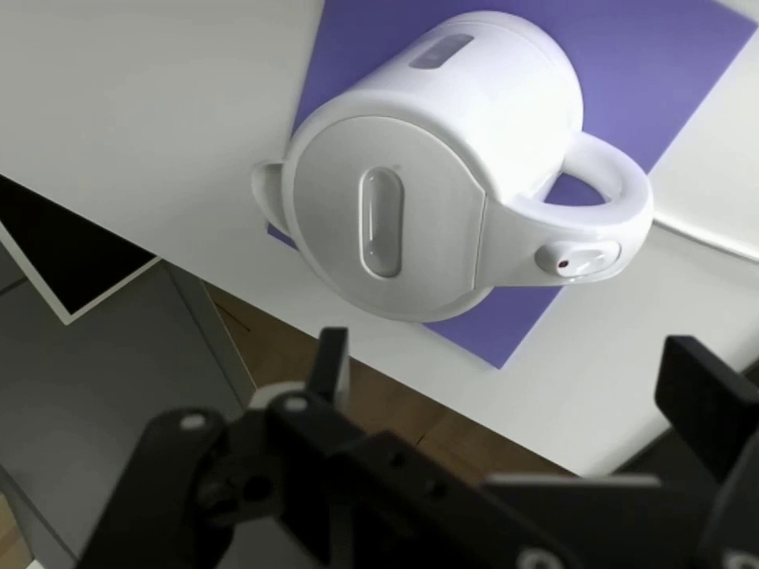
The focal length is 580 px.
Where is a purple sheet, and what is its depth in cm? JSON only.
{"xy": [652, 50], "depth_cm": 35.8}
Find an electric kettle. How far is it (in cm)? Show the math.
Location: (403, 192)
Endpoints: (372, 73), (519, 285)
Size in the image = sqrt((519 - 372)**2 + (285 - 73)**2) = 258 px
Physical size ~ 12.2 cm
Depth = focal length * physical size / size in the image = 580 * 12.2 / 258 = 27.4 cm
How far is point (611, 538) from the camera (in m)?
0.08
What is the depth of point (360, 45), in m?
0.43
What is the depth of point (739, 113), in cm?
36.0
